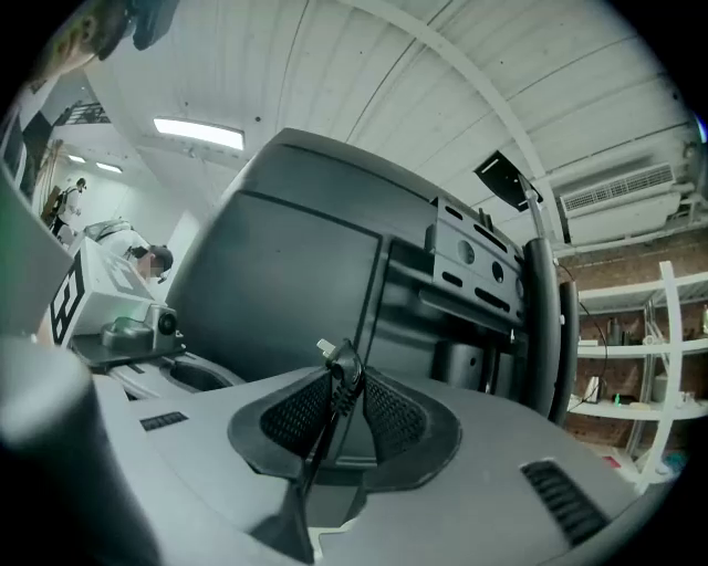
(1) Find the real distance, not the image one, between pixel [360, 134] and pixel [214, 254]. Give it in m. Tell me briefly.
Solution: 1.728 m or so.
(2) How far is pixel [365, 299] from where the picture was taken? Give it in m. Tell me briefly.
Solution: 0.225 m, roughly.
(3) Estimate how far from the lens pixel [361, 439] is. Give it in m. Tell me briefly.
Solution: Somewhere near 0.174 m.
(4) How far is pixel [361, 439] from pixel [365, 299]? Give it in m. Tell me briefly.
Solution: Around 0.193 m, point to point.
(5) Pick the farther one: pixel [418, 397] or pixel [214, 254]. Tell me briefly.
Solution: Pixel [214, 254], I'd say.
(6) I want to know how far pixel [418, 397] is from pixel [443, 249]. Give it in m. Tell me briefly.
Solution: About 0.151 m, straight-line.
(7) Quick one: pixel [285, 168] or pixel [443, 249], which is farther out from the camera? Tell me briefly.
Solution: Pixel [285, 168], by depth.
(8) Can you tell how far pixel [360, 134] is from the camera? Give it in m. Answer in a sentence.
Solution: It's 1.242 m away.
